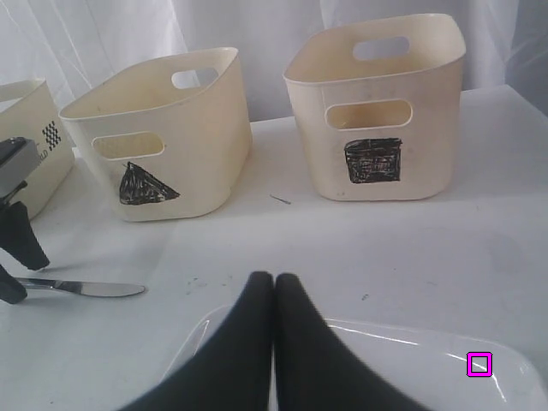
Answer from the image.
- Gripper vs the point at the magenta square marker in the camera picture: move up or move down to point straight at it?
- down
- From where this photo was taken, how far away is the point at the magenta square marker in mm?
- about 307 millimeters
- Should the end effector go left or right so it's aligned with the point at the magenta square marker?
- right
